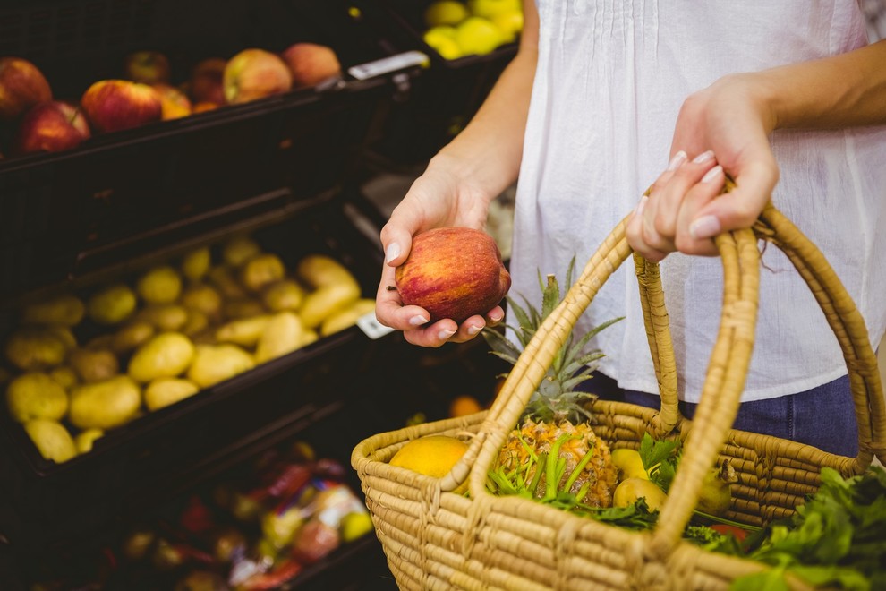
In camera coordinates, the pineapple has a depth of 78.0 cm.
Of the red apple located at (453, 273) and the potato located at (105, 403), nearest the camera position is the red apple.
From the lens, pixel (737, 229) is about 56.1 cm away.
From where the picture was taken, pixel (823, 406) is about 74.2 cm away.
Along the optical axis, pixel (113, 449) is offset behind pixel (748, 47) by 20.9 cm.
